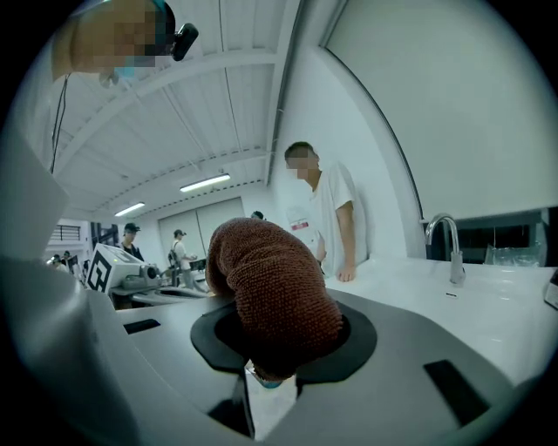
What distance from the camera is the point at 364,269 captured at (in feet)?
2.10

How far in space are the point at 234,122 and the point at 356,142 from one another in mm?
1890

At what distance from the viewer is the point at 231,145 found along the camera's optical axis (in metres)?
2.17

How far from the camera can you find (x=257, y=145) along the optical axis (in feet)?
7.81

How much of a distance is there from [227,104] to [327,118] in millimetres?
1432

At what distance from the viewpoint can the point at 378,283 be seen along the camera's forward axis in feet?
1.55

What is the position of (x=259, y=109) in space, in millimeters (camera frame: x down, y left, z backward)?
(-1641, 346, -1544)

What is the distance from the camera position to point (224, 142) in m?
2.04

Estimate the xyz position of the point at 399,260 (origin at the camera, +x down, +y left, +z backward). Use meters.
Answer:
(0.192, -0.598, -0.536)

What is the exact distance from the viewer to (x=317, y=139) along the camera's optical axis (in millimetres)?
1011

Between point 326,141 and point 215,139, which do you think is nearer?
point 326,141

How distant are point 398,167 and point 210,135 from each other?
2464 mm

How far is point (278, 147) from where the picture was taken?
2188 millimetres

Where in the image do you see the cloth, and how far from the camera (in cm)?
(272, 295), 6.0 cm

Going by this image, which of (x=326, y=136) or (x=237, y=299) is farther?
(x=326, y=136)

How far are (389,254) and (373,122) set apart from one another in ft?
2.41

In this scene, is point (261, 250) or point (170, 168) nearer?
point (261, 250)

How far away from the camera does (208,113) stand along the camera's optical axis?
4.471 ft
